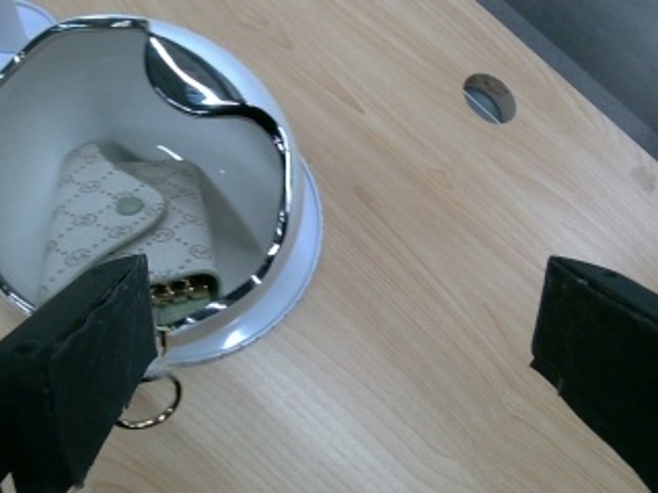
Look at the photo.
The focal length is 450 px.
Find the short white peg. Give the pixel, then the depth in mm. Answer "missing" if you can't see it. missing
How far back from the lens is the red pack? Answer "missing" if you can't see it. missing
